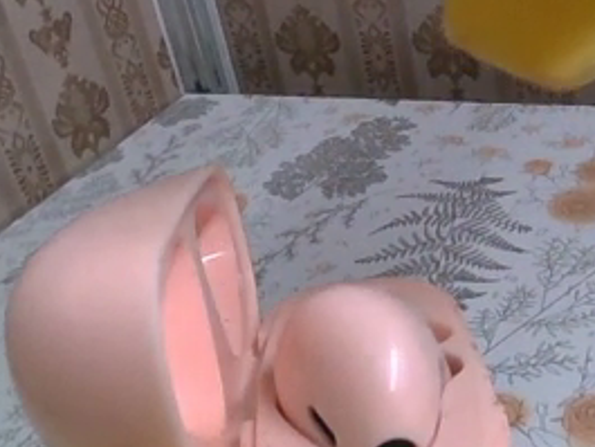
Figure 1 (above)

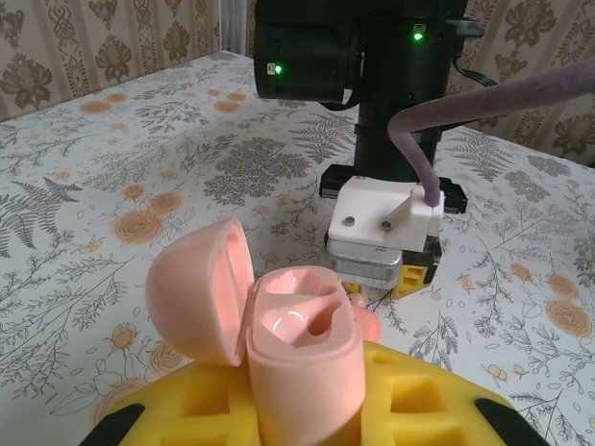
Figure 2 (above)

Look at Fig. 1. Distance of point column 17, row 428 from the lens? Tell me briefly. Its depth is about 462mm.
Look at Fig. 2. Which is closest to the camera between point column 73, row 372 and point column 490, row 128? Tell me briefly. It looks like point column 73, row 372 is nearer.
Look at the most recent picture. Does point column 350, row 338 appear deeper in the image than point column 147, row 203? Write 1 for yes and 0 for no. 0
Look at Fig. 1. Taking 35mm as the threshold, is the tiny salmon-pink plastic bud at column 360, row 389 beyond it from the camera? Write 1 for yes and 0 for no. 1
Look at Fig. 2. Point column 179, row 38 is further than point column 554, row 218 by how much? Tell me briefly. Just about 261mm.
